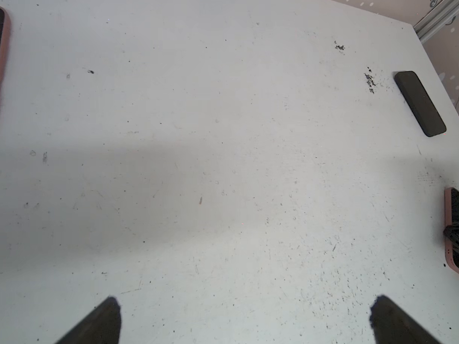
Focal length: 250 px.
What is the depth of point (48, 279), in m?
0.216
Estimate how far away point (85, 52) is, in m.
0.307
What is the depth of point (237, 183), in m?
0.320
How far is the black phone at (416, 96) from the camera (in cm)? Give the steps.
True size ≈ 15.0 cm
Edge pixels: (402, 71), (437, 134)
Size in pixels = √((437 - 402)² + (134 - 71)²) = 72 px
Depth = focal length · true size / size in pixels = 250 · 15.0 / 72 = 52.1 cm
